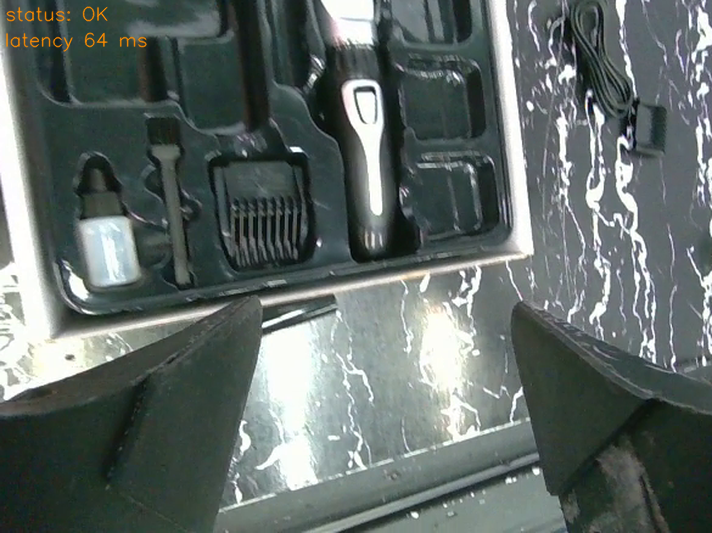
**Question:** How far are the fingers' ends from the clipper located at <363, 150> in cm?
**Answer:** About 14.5cm.

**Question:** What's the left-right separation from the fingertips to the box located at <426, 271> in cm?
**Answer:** 2.2cm right.

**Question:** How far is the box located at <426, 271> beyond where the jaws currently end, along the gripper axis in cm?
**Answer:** About 8.9cm.

